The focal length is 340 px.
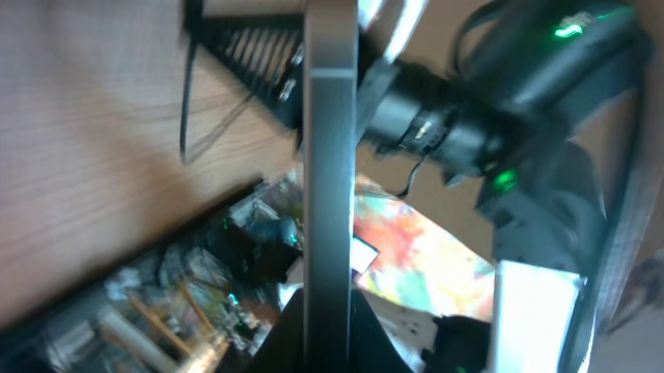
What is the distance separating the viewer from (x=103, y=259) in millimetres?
342

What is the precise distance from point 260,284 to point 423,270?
7.618 feet

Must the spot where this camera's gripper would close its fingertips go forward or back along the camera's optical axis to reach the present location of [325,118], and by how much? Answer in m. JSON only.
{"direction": "back", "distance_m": 0.037}

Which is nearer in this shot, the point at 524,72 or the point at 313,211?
the point at 313,211

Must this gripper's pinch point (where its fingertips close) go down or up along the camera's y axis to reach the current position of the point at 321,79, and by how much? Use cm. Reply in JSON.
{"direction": "up", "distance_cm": 5.2}

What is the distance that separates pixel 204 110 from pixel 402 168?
0.653 metres

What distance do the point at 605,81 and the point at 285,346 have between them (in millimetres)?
195

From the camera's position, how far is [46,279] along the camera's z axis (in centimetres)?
28.8

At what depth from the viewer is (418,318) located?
1.327ft

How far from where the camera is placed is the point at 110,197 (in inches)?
11.47

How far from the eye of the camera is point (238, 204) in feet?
1.757

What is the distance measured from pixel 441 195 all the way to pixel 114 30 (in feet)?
2.653

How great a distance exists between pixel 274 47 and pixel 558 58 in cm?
13.9

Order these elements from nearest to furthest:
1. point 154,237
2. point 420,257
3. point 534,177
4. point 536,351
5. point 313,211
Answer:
point 313,211 → point 534,177 → point 536,351 → point 154,237 → point 420,257

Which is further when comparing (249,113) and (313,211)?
(249,113)

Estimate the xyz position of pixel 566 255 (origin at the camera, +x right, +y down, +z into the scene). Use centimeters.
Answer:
(14.2, 4.1, 20.2)

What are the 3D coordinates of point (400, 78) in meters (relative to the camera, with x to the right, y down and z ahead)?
(0.037, -0.060, 0.184)

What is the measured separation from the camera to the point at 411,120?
19.1 centimetres

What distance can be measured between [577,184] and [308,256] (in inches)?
7.70

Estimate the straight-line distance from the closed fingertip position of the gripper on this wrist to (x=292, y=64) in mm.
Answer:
124

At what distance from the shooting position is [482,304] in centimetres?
248.4

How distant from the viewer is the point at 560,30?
0.509 feet

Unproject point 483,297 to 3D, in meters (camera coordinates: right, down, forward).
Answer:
(1.115, 0.815, 2.465)

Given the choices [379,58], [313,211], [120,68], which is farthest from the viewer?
[120,68]

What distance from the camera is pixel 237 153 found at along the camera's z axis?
0.458m

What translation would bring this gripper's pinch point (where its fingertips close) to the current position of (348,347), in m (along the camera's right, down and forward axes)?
(0.004, -0.002, -0.029)

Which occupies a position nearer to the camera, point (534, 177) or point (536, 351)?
point (534, 177)
